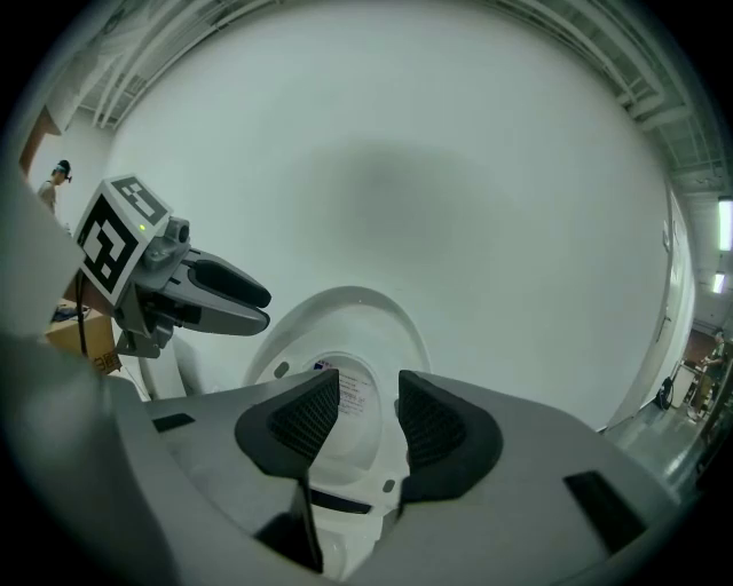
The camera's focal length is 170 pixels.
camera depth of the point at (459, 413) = 2.2 inches
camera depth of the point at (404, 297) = 15.1 inches
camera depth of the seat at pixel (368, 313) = 13.8 inches
